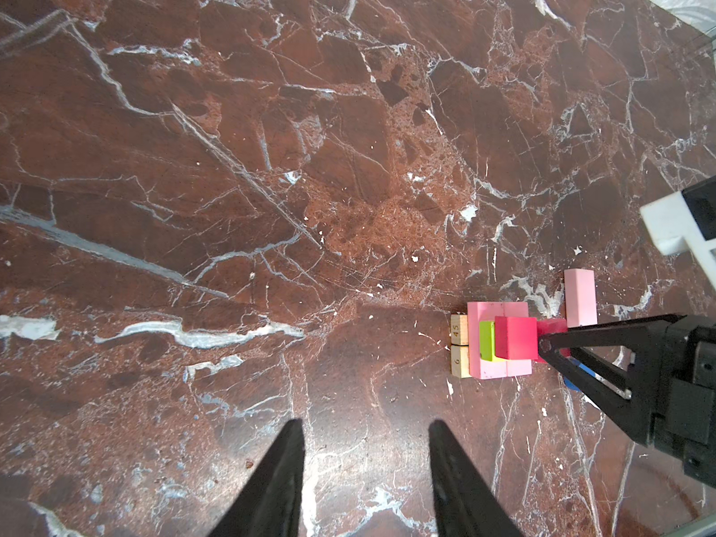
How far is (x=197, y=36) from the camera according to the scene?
0.762 feet

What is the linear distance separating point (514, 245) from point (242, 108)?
0.28 metres

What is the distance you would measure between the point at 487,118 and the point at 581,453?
0.35 m

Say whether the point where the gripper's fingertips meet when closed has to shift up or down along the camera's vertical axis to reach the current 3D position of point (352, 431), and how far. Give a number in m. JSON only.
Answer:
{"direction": "down", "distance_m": 0.069}

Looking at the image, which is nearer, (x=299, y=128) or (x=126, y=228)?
(x=126, y=228)

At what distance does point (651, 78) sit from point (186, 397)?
0.70 metres

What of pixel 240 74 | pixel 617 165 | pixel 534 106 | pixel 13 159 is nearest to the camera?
pixel 13 159

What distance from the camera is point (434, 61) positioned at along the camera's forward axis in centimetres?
30.4

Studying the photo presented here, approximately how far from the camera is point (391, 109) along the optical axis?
0.922 feet

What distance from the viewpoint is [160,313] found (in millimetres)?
206

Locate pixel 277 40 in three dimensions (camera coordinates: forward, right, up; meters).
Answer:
(0.252, -0.066, 0.177)

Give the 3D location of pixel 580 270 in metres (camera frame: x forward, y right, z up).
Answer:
(0.320, 0.245, -0.002)

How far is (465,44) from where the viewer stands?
1.051 feet

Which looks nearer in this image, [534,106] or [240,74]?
[240,74]

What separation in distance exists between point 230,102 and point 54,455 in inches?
9.42

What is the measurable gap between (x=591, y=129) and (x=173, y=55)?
0.46 metres

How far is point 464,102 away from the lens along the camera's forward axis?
0.31 metres

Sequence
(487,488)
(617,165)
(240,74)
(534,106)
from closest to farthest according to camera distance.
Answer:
(487,488), (240,74), (534,106), (617,165)

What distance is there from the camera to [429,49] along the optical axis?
30.4 cm

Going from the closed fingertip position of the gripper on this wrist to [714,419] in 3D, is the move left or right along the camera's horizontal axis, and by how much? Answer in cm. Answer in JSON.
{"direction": "right", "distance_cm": 16.5}

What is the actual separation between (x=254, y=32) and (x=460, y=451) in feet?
0.99

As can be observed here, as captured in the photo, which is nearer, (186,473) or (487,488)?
(487,488)

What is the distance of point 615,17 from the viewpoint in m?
0.42

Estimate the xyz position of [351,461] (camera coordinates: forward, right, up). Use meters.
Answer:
(0.235, -0.005, -0.140)

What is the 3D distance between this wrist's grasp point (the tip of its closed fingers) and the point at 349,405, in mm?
153

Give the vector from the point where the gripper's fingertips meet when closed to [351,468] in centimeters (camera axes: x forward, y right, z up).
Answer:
(14.0, -0.8, -9.4)

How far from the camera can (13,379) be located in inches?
7.07
